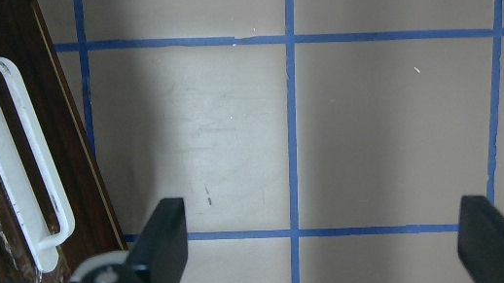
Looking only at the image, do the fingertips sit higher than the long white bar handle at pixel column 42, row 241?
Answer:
Yes
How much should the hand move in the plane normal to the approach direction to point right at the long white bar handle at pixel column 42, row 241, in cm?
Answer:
Left 22.0 cm, down 12.4 cm
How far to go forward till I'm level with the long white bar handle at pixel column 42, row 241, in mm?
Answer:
190 mm
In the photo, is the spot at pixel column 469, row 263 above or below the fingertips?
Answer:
Below
